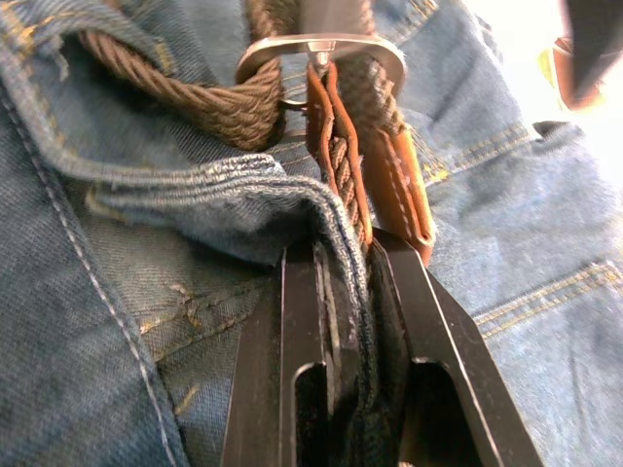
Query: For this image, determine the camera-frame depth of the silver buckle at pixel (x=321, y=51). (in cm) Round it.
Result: 9
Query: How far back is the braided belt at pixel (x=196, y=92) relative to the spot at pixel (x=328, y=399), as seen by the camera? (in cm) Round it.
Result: 3
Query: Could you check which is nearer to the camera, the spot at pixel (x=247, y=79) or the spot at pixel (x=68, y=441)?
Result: spot at pixel (x=68, y=441)
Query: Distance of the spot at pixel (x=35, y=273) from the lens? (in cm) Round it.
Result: 8
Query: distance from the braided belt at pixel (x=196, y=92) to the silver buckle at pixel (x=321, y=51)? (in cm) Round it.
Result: 3
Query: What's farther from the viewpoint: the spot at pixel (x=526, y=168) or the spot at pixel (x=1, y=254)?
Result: spot at pixel (x=526, y=168)
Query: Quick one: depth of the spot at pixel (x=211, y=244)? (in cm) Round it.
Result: 9
